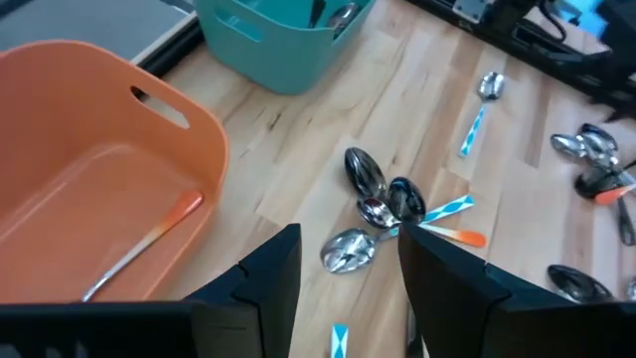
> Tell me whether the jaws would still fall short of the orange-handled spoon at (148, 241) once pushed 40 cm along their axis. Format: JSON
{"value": false}
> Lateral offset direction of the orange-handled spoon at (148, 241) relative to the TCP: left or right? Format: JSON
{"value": "left"}
